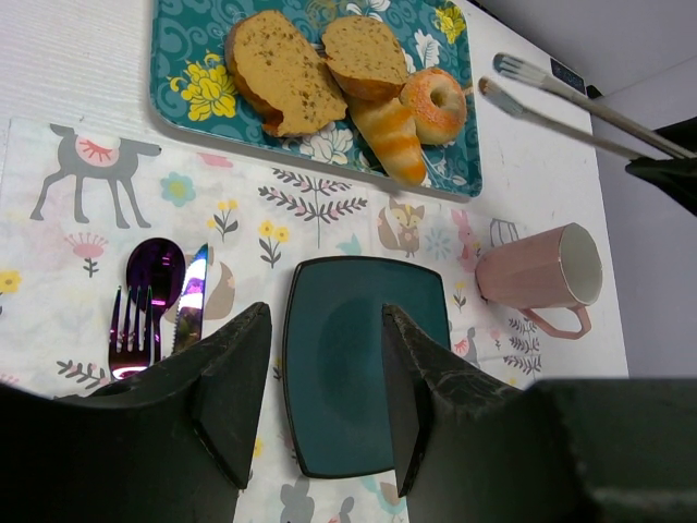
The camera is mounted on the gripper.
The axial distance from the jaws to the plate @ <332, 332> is 4.2 inches.
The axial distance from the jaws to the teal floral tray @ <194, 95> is 9.5 inches.
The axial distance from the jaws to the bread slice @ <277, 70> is 10.9 inches.
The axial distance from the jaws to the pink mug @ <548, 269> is 7.1 inches.
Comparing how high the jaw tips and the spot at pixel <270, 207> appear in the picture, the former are lower.
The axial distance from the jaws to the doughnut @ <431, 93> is 14.4 inches.
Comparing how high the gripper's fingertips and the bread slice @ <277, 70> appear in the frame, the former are lower.
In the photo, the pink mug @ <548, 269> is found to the right of the gripper.
